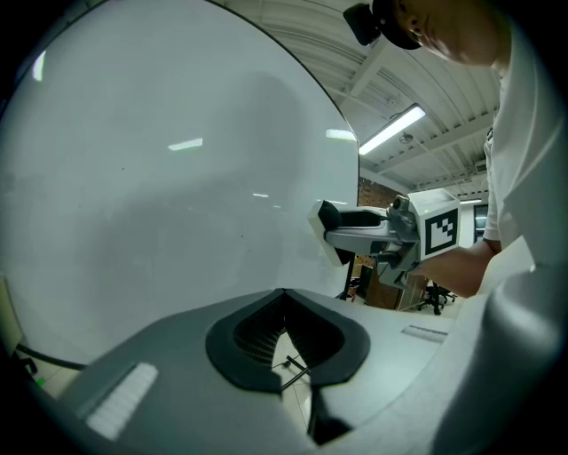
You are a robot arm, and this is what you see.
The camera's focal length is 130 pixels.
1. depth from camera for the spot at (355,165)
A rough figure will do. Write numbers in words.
sixty-six centimetres
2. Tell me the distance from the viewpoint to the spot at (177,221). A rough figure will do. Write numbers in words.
sixteen centimetres
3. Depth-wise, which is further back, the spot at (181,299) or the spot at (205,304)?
the spot at (205,304)
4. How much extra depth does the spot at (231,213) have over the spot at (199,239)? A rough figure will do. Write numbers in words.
three centimetres
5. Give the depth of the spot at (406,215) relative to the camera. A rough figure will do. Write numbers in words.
fifteen centimetres
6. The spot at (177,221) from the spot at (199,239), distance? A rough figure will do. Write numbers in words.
four centimetres
